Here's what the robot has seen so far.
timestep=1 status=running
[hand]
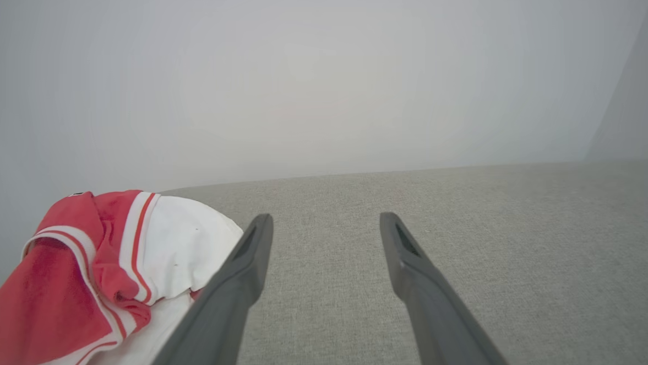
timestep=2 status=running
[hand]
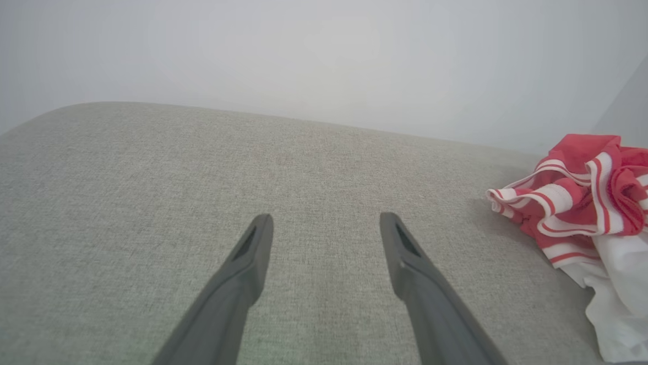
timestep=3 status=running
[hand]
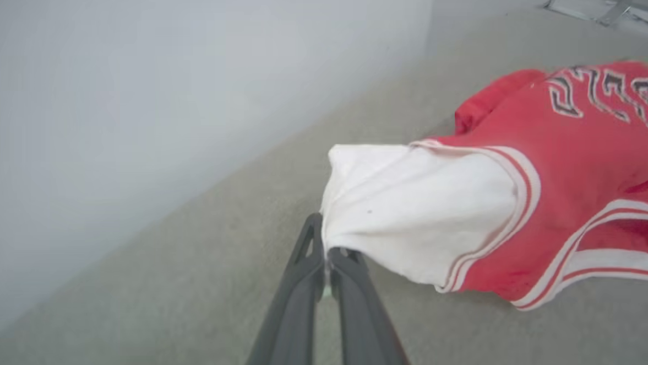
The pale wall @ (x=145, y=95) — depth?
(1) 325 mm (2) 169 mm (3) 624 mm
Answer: (1) 325 mm
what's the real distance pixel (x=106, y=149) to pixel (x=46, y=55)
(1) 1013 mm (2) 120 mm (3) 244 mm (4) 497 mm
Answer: (2) 120 mm
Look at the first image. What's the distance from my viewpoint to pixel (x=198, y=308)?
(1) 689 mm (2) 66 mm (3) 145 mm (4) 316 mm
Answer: (2) 66 mm
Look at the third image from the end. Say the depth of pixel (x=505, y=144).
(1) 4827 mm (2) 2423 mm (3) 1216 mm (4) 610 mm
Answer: (4) 610 mm
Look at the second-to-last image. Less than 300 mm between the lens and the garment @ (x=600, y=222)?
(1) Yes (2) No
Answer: (1) Yes
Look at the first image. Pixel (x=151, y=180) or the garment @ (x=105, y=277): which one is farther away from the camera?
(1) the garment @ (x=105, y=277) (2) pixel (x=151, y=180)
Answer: (2) pixel (x=151, y=180)
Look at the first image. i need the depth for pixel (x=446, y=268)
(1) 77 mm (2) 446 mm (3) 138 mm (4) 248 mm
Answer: (4) 248 mm
